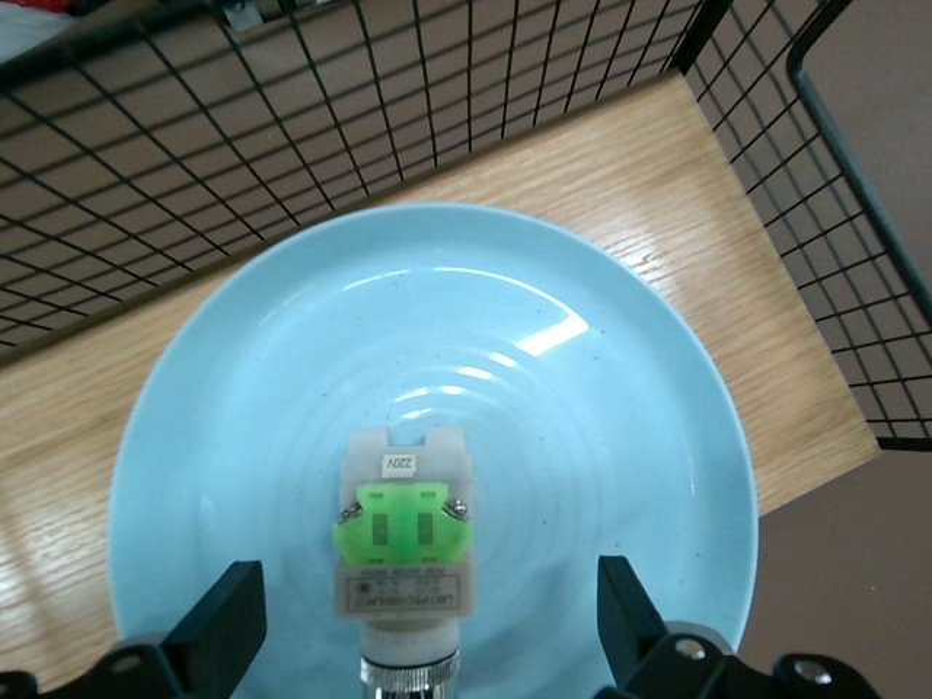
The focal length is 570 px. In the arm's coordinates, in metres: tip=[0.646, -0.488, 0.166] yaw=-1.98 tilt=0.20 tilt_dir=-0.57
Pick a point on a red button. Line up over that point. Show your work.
Red button: at (404, 533)
Going straight down, the gripper lands at: (435, 569)
Offset right in the image ≈ -0.007 m
Offset up in the image ≈ 0.013 m
Image right, in the arm's axes = (cos(yaw), sin(yaw)) = (cos(-1.98), sin(-1.98)) = (-0.398, -0.917)
Image up, in the arm's axes = (-sin(yaw), cos(yaw)) = (0.917, -0.398)
Move = offset right · image right + offset up · image up = -0.007 · (-0.398, -0.917) + 0.013 · (0.917, -0.398) = (0.015, 0.001) m
New position = tip + move = (0.646, -0.488) + (0.015, 0.001) = (0.661, -0.487) m
Length of the move = √(0.015² + 0.001²) = 0.015 m
Lined up before the move (within 0.02 m)? 0.015 < 0.02, so yes
